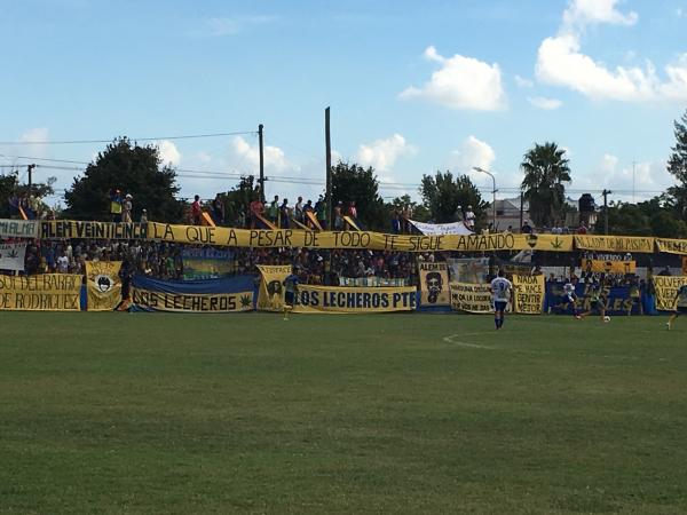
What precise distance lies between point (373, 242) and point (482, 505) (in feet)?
117

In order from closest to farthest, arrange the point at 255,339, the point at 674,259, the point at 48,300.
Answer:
the point at 255,339 < the point at 48,300 < the point at 674,259

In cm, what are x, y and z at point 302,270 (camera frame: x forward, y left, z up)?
(4219, 174, -56)

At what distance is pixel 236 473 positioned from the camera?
851 cm

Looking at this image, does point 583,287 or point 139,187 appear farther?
point 139,187

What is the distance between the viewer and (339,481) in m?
8.29

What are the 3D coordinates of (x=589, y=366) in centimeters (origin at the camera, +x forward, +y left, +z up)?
(1792, -446, -199)

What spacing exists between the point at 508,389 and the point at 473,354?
596cm

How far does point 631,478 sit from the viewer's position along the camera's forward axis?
850cm

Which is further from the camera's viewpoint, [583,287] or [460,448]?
[583,287]

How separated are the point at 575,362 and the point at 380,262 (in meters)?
24.9

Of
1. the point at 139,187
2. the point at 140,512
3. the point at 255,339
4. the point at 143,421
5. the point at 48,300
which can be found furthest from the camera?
the point at 139,187

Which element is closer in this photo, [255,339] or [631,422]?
[631,422]

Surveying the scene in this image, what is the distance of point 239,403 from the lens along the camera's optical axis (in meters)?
12.6

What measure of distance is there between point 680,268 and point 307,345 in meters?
29.7

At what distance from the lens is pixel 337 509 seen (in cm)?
732

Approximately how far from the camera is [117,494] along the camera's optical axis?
764 centimetres

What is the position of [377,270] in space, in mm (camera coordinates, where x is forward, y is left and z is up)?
(43281, -1482, -578)

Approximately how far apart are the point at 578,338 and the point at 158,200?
48.3 metres

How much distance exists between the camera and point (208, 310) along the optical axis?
3897 cm

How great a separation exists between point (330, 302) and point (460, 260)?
6469 millimetres

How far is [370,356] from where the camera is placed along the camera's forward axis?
19.5 meters

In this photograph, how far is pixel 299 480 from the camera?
8.29 meters
